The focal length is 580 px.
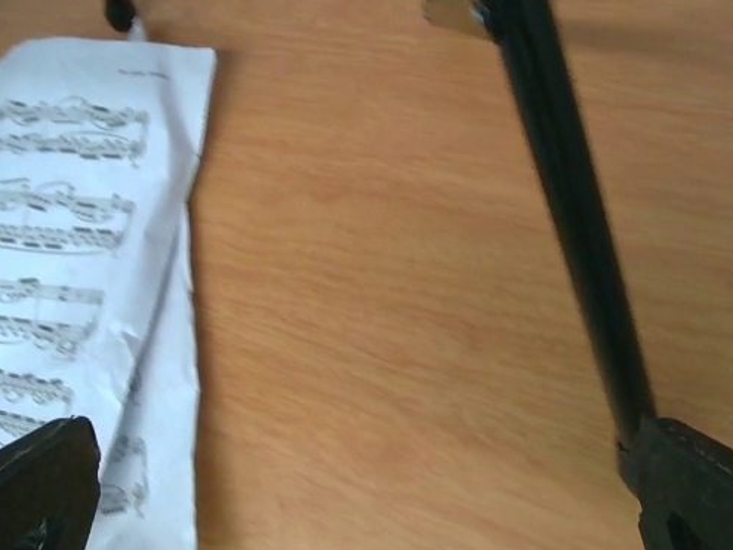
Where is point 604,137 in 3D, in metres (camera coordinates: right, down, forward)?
(0.097, -0.056, 0.234)

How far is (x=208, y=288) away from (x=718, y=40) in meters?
0.24

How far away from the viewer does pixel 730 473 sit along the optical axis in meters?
0.07

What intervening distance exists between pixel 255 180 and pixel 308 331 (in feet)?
0.27

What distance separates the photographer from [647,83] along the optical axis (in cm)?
23.4

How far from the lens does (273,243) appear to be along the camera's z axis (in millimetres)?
269

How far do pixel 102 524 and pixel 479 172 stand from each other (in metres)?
0.22

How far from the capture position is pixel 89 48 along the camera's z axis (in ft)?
0.98

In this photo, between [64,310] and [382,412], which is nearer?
[382,412]

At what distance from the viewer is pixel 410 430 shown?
0.739ft

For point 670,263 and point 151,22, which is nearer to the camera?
point 670,263

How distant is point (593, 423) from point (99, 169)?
0.826 feet

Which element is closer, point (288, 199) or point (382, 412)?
point (382, 412)

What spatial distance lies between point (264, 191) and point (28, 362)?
14.4cm

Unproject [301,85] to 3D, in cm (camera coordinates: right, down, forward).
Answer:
(-3.3, -9.6, 29.1)

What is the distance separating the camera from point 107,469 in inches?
9.99

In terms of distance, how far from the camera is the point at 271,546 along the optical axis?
229 mm

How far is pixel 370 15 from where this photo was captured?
0.29m

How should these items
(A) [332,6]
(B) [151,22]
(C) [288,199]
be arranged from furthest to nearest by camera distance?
(B) [151,22] > (A) [332,6] > (C) [288,199]

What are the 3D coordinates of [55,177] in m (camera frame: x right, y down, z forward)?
(-0.160, -0.050, 0.293)

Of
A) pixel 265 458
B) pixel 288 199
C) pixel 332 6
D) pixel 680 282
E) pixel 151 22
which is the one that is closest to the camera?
pixel 680 282

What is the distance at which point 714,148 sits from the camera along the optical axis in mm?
219

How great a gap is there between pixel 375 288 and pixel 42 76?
21.6cm
